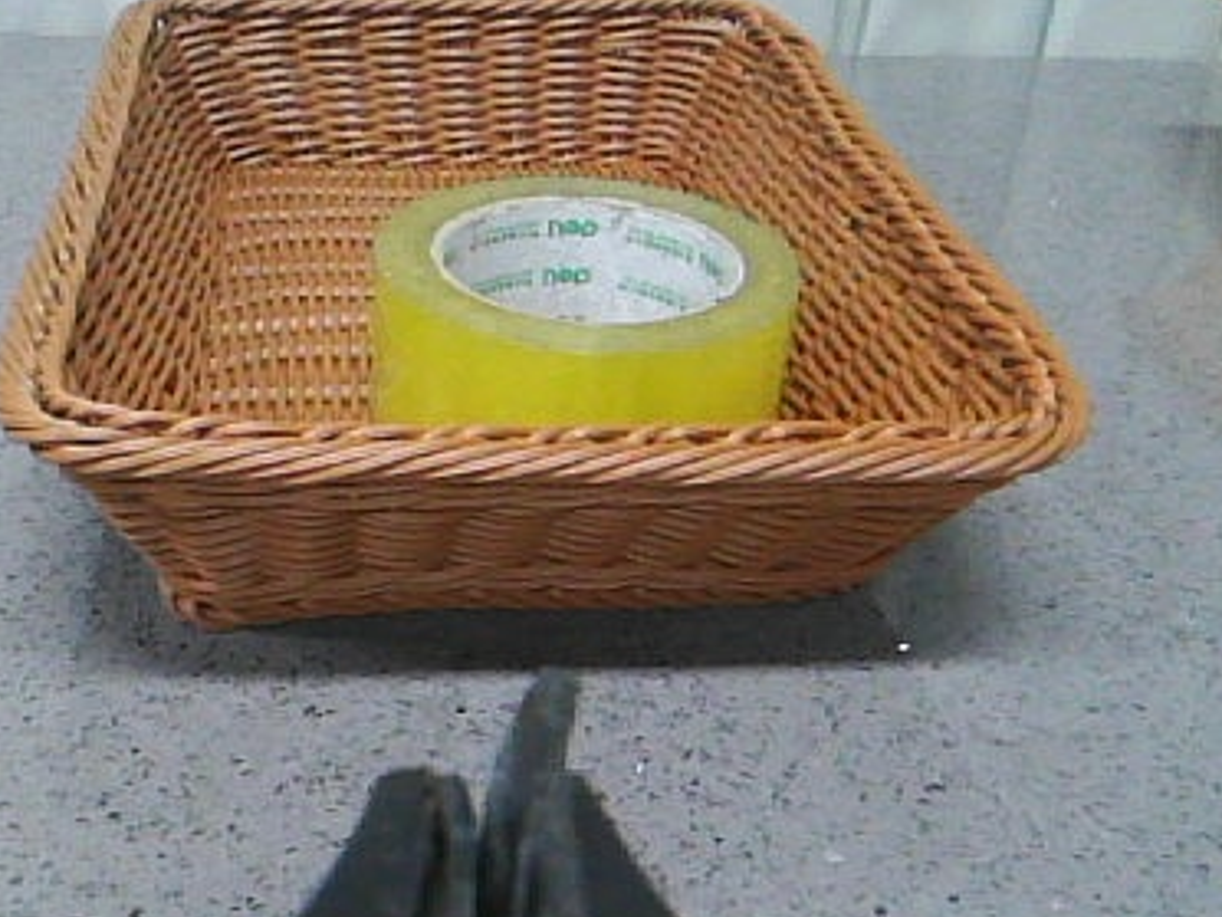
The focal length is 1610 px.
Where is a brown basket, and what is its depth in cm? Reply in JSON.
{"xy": [185, 356], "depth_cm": 46.0}
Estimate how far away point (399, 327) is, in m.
0.397
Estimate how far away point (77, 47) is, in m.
0.751
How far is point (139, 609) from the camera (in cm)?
38.7
